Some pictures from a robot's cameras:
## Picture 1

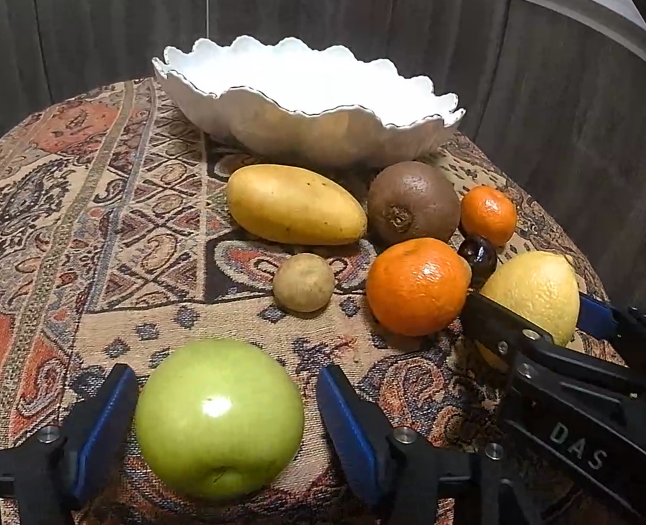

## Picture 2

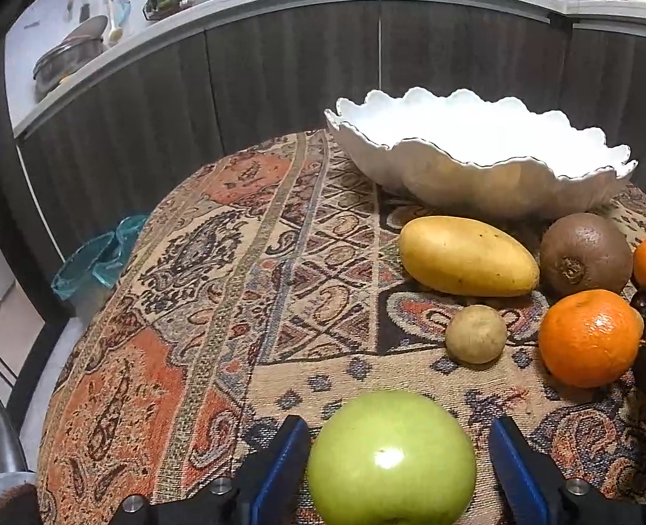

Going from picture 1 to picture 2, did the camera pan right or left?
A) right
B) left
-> B
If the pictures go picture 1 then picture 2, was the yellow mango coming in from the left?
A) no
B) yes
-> B
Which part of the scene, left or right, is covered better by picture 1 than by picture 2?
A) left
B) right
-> B
